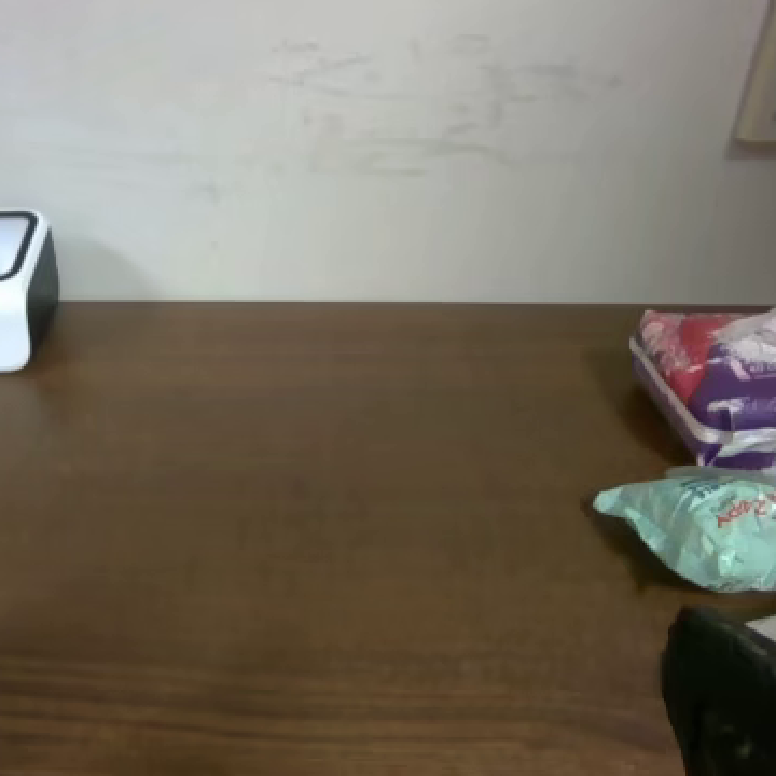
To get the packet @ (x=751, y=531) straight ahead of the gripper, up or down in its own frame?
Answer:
down
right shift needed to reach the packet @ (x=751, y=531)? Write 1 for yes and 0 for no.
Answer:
1
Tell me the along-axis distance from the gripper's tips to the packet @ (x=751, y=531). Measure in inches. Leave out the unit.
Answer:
7.3
